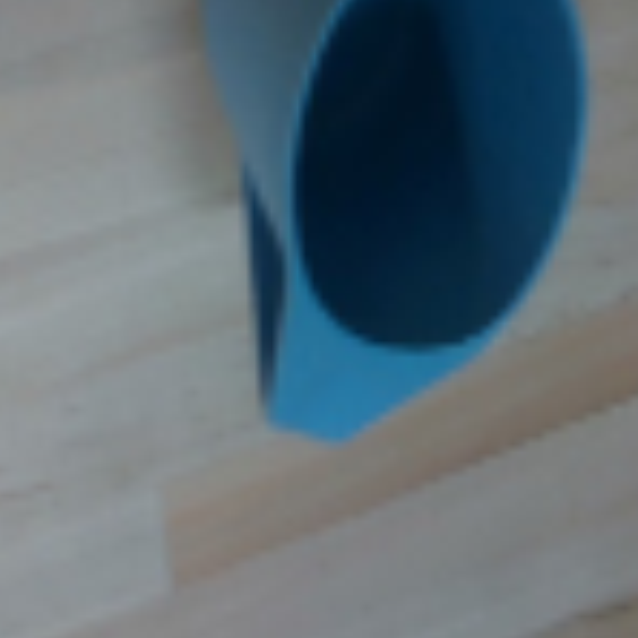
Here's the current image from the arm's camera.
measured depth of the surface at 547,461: 44 cm
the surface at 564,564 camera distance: 46 cm
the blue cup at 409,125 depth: 34 cm
